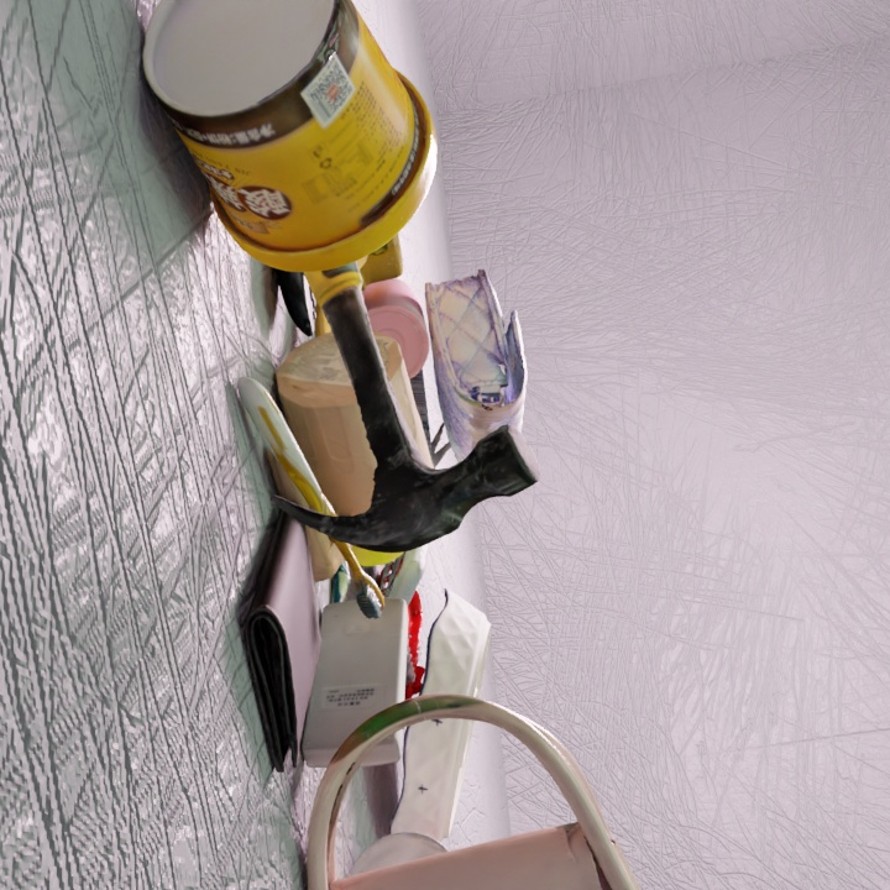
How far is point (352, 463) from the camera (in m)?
0.65
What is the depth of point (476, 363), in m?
0.97
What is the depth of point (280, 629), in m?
0.59
